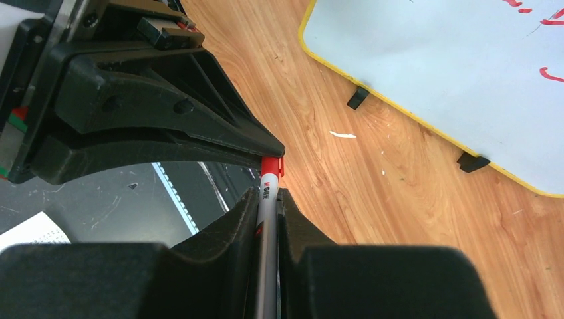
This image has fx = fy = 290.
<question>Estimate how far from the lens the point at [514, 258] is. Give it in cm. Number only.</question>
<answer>37.4</answer>
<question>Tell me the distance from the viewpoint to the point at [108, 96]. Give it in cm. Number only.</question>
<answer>9.0</answer>
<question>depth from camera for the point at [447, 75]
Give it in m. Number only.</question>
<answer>0.261</answer>
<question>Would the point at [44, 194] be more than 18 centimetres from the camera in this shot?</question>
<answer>yes</answer>
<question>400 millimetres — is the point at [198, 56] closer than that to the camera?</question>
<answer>yes</answer>
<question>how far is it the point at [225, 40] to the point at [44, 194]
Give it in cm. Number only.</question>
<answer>34.4</answer>
